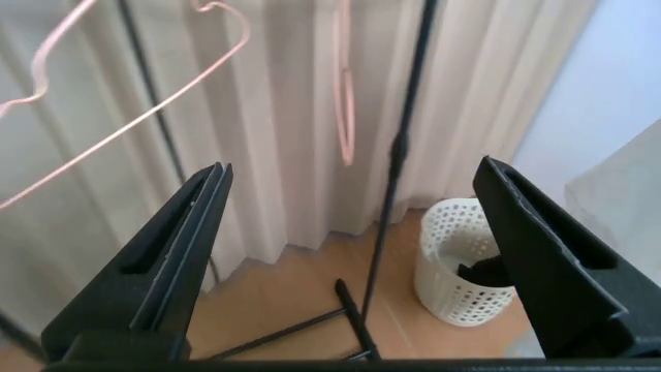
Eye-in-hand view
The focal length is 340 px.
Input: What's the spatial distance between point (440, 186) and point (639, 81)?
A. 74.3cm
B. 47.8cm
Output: A.
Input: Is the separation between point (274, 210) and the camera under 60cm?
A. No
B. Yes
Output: A.
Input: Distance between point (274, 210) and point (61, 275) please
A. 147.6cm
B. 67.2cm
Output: B.
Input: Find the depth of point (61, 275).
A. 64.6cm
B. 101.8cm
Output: B.
